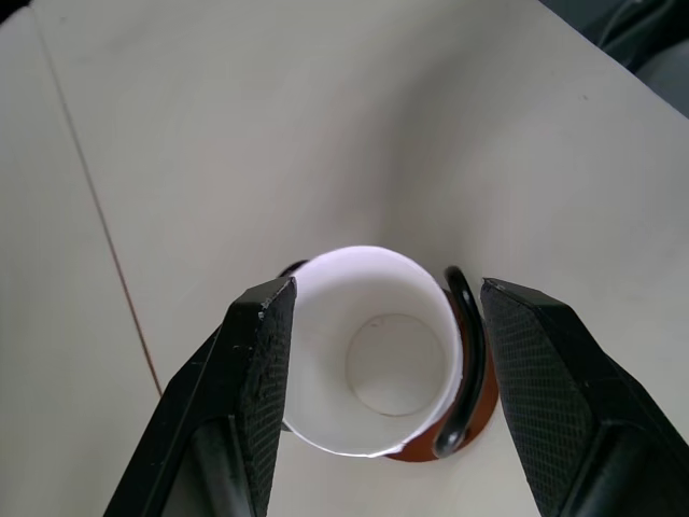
the top cup @ (367, 357) z-depth: 0.241 m.
pixel (520, 452) camera range: 0.082 m.
estimated depth of pixel (402, 267): 0.174 m.
far object pixel (441, 498) vs pixel (598, 459): Pixel (441, 498).
pixel (282, 380) depth from viewpoint: 0.086 m.
line length pixel (598, 459) to the top cup @ (367, 357): 0.184 m.
